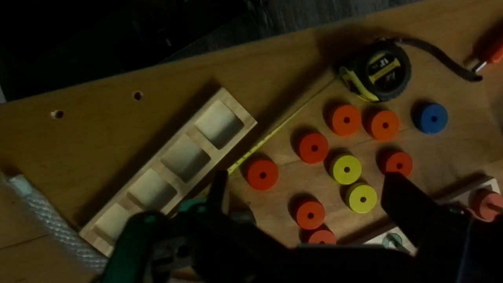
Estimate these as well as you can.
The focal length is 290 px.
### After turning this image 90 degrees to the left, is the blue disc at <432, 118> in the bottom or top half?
top

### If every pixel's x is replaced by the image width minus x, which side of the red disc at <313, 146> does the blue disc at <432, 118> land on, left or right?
left

